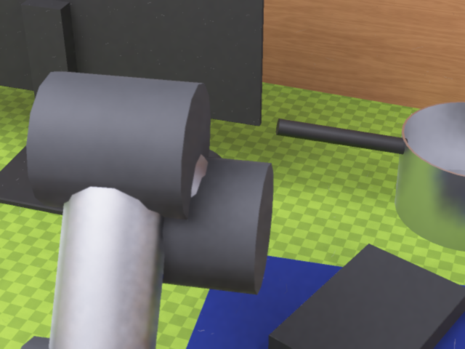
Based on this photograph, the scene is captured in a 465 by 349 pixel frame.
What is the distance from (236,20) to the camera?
0.991m

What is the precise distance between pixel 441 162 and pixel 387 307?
0.353 m

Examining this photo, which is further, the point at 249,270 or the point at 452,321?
the point at 452,321

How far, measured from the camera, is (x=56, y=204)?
62.3 centimetres

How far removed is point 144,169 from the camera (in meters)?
0.576

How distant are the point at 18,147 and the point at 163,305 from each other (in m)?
0.435

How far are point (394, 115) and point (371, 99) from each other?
61mm

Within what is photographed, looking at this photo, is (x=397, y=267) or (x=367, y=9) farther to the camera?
(x=367, y=9)

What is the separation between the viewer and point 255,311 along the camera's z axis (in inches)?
38.60

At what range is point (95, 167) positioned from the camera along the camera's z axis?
58.2 cm

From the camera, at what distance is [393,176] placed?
122.1cm

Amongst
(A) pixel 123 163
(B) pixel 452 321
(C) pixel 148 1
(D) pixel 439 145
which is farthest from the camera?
(D) pixel 439 145

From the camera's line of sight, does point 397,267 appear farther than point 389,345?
Yes

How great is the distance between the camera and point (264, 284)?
40.17 inches

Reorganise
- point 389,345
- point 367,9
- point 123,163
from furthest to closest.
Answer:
point 367,9
point 389,345
point 123,163

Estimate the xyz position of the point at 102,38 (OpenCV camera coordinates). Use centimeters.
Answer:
(-16.7, -17.4, 106.3)

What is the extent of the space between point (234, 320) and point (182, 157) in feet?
1.436

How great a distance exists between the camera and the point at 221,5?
98.6 cm

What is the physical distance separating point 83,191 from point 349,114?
2.769 ft

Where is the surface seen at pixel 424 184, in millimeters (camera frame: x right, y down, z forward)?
(245, 13, 1057)

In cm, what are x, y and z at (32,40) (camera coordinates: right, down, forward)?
(-25.7, -17.2, 106.5)

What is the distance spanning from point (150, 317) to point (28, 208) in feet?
1.937

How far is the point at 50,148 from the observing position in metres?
0.583
